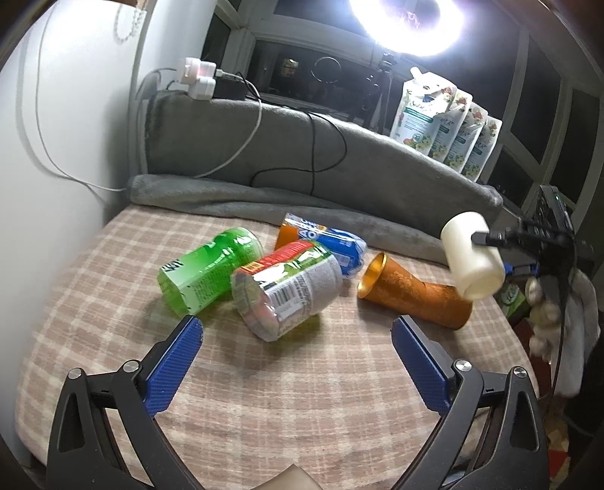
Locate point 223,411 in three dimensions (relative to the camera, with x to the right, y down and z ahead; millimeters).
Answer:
(-63, 137, 156)

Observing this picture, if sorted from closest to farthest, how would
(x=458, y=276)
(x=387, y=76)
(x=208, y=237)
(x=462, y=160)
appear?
1. (x=458, y=276)
2. (x=208, y=237)
3. (x=387, y=76)
4. (x=462, y=160)

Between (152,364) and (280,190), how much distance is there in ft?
1.204

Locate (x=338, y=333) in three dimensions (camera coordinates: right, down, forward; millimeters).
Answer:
(48, 98, 260)

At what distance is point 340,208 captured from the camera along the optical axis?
419 millimetres

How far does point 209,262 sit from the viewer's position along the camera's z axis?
0.710 feet

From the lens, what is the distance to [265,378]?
19.3 cm

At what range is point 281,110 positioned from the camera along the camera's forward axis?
33.1 centimetres

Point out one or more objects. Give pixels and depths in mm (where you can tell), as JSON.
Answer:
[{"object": "orange-gold cup", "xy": [415, 292], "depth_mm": 277}, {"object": "green can", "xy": [208, 271], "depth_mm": 210}, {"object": "checked cover", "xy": [302, 395], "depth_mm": 187}, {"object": "foil-labelled can", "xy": [290, 290], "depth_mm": 200}, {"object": "grey blanket roll", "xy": [264, 203], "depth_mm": 390}, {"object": "blue-orange bottle", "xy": [324, 244]}]

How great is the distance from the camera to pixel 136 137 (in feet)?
1.062

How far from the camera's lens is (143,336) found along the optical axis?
0.184m

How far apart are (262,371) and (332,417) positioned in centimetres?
8.2

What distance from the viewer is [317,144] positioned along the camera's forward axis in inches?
14.08

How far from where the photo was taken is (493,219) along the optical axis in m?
0.436

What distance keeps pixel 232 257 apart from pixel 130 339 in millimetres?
142

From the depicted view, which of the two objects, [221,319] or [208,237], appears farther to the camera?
[208,237]

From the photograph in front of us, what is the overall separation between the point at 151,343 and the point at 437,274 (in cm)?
49.5

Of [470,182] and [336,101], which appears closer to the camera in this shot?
[470,182]
